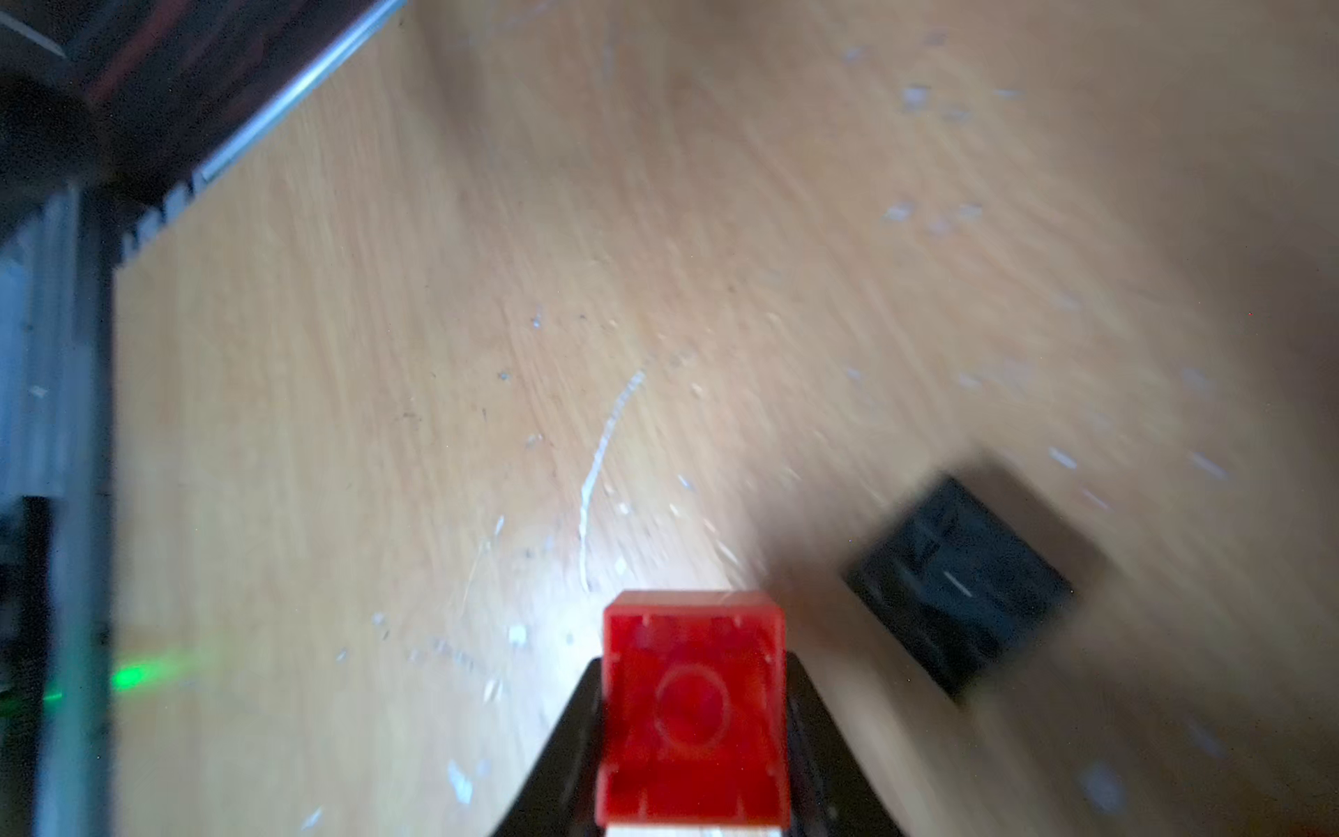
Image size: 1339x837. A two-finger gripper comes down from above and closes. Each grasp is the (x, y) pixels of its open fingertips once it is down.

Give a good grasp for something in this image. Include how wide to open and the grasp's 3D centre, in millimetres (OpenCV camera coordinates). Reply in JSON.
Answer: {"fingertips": [[854, 659], [1031, 488]], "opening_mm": 54, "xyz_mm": [60, 34, 107]}

